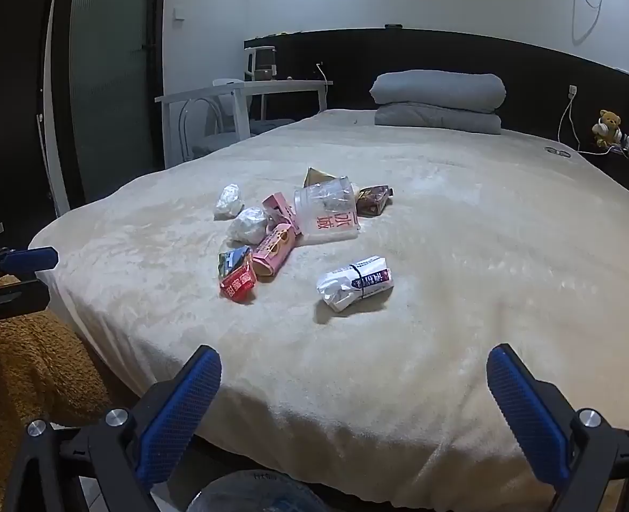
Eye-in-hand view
Q1. Say the depth of the white wrapped packet @ (355, 282). Answer in mm.
A1. 311 mm

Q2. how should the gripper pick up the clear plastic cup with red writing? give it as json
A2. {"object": "clear plastic cup", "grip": "gentle, across the sides", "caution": "thin plastic could crush if squeezed hard"}

Q3. What's the range from the camera to the spot at pixel (430, 464), in mm?
A3. 212 mm

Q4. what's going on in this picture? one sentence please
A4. a robot's blue-padded grippers are in front of a bed with a cream cover, where some crumpled wrappers, packets and a clear plastic cup are lying in the middle.

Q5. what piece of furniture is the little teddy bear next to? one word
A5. bed

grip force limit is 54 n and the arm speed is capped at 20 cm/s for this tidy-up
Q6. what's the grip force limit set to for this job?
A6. 54 n

